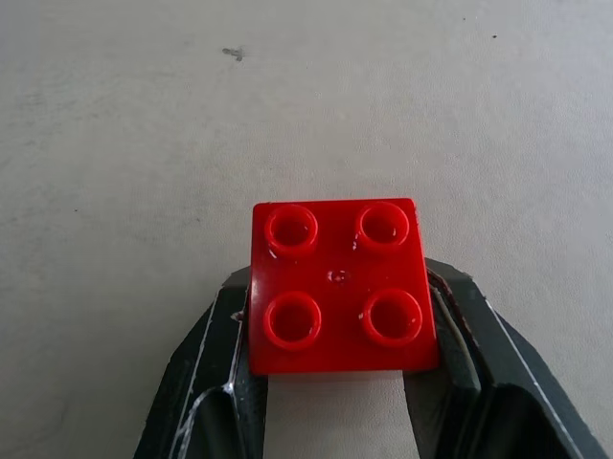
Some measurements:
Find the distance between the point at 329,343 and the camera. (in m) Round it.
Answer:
Approx. 0.07 metres.
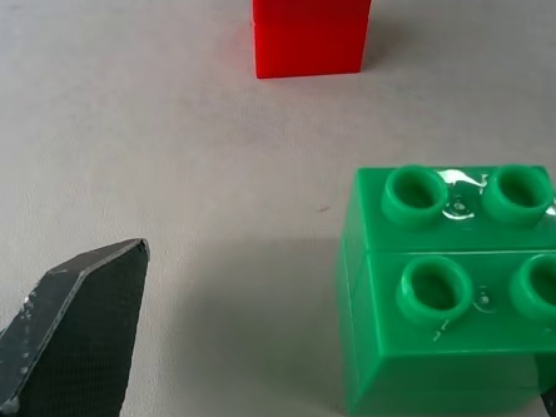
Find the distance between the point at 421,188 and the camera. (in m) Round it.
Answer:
Approx. 0.08 metres.
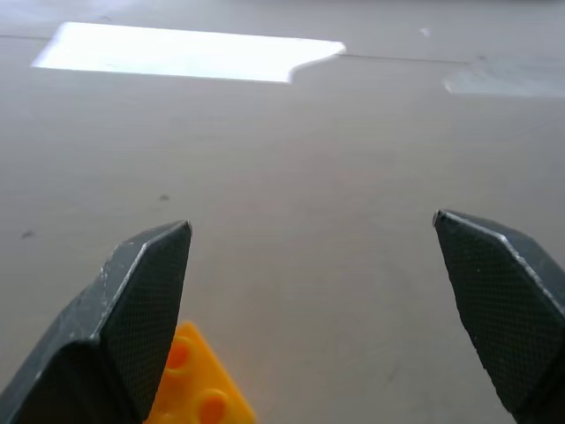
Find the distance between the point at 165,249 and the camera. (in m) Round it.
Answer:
Approx. 0.08 metres.
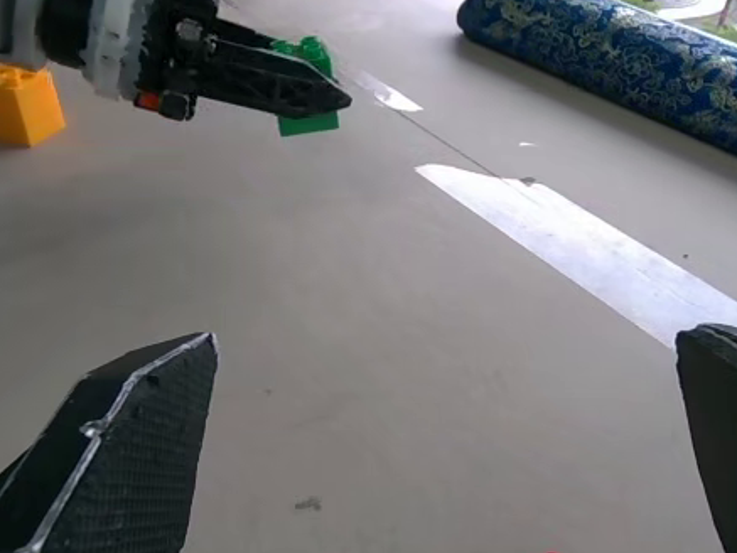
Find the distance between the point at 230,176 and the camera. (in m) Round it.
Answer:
Approx. 0.37 metres.
